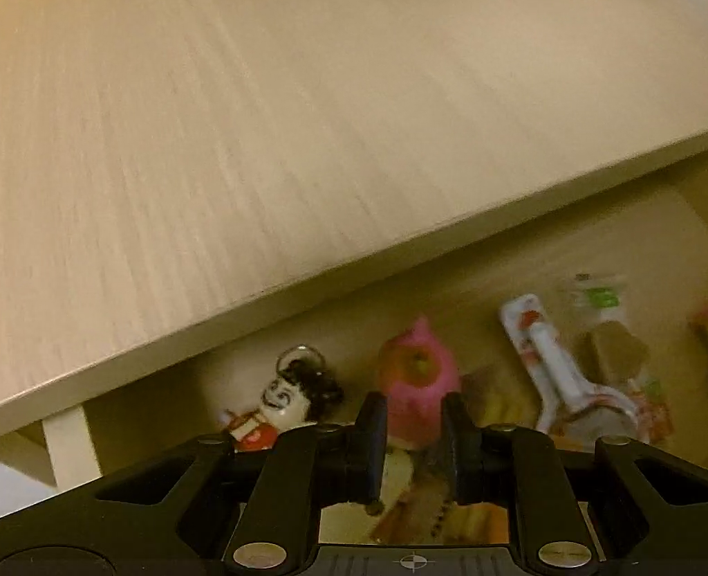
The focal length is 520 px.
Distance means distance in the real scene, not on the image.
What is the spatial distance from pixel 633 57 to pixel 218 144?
0.199 meters

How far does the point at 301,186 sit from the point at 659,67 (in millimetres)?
191

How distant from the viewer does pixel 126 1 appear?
0.236 m

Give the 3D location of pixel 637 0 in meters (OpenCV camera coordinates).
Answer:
(0.170, -0.181, 0.260)

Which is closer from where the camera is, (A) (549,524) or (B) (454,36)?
(A) (549,524)

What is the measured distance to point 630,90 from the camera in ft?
0.665

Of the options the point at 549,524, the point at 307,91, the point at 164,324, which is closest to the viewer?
the point at 549,524

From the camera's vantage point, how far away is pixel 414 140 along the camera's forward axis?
17.7 centimetres

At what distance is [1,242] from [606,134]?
226 mm

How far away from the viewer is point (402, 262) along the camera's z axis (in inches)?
6.52

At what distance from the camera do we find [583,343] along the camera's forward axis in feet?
0.834

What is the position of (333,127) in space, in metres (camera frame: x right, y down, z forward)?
(-0.008, -0.055, 0.180)

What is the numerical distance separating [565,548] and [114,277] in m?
0.137

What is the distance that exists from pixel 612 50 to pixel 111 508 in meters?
0.269

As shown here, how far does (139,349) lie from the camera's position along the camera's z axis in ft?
0.455

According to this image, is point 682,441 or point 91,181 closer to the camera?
point 91,181

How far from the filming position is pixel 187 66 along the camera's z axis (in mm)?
202

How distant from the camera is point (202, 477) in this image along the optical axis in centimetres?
8.3

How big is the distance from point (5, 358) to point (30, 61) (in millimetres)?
160

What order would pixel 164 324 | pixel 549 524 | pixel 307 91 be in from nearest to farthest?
pixel 549 524 → pixel 164 324 → pixel 307 91

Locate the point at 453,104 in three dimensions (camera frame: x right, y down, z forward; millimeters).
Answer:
(36, -69, 189)

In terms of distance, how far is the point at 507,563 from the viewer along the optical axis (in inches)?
2.33
